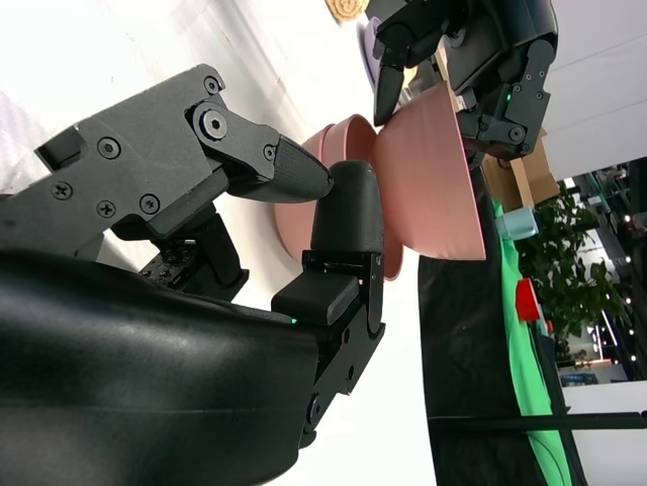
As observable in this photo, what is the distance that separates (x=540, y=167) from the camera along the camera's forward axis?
1.835 m

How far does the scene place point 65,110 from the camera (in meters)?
0.173

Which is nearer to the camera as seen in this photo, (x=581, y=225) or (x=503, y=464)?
(x=503, y=464)

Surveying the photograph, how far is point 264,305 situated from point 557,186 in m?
1.958

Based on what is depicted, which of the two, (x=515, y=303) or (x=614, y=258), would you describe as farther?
(x=614, y=258)

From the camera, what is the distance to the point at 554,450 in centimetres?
73.5

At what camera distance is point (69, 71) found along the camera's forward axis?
7.10 inches

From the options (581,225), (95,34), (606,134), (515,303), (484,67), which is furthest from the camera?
(581,225)

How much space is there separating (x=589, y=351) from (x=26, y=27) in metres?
4.694

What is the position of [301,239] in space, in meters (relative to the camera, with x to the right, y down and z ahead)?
(-0.018, -0.005, 0.293)

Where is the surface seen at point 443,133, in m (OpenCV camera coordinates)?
(0.069, -0.067, 0.236)

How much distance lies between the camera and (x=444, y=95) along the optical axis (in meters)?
0.240

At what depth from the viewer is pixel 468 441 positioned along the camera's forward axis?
0.765 metres

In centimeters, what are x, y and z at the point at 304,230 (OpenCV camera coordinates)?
(-1.5, -1.1, 28.7)

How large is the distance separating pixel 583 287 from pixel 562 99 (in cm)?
168.1

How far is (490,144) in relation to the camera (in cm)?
25.5

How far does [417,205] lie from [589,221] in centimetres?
360.2

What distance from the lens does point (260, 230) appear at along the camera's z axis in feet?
0.952

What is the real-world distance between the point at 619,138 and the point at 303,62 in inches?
83.83

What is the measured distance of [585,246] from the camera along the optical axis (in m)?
3.457

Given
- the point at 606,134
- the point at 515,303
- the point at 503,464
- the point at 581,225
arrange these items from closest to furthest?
the point at 503,464, the point at 515,303, the point at 606,134, the point at 581,225

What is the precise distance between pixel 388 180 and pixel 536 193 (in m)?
1.841
